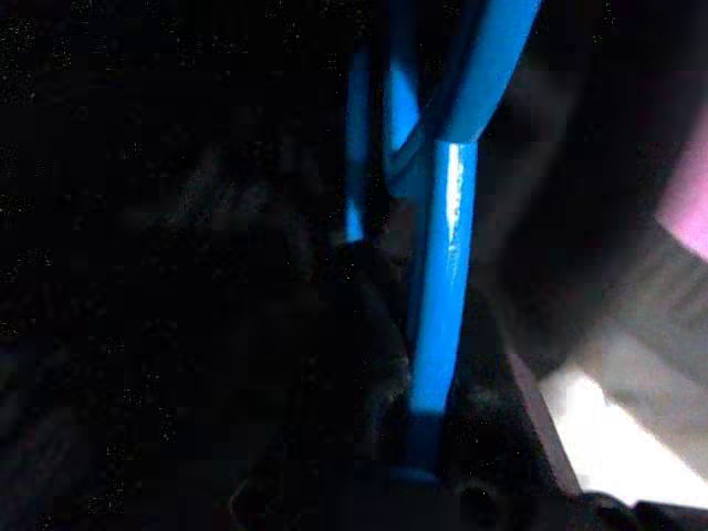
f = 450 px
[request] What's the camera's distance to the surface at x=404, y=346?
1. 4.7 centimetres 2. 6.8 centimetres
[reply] 2. 6.8 centimetres
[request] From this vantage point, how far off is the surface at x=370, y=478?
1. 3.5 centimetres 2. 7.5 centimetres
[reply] 2. 7.5 centimetres
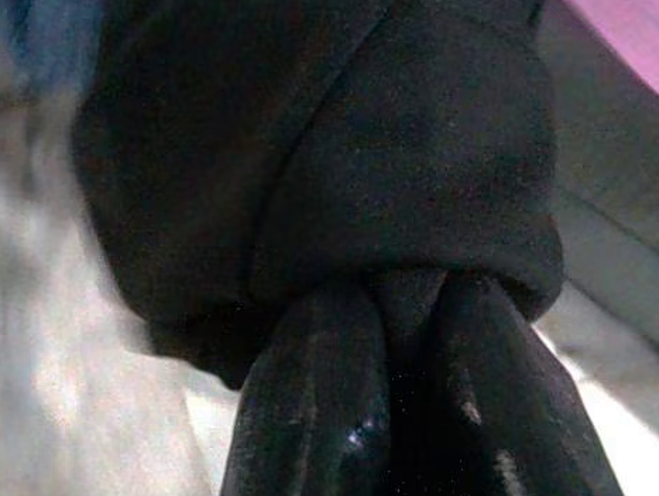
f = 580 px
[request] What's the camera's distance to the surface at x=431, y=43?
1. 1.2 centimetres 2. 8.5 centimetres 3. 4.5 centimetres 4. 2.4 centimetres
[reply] 2. 8.5 centimetres
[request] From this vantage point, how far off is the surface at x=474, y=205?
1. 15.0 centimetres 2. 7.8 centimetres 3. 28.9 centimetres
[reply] 2. 7.8 centimetres
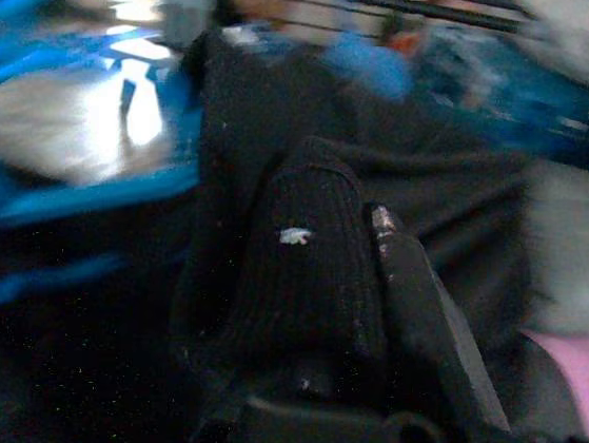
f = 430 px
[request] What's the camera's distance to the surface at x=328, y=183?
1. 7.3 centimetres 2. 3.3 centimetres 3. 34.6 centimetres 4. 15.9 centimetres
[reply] 1. 7.3 centimetres
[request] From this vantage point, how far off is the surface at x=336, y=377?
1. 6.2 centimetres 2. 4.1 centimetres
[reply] 1. 6.2 centimetres
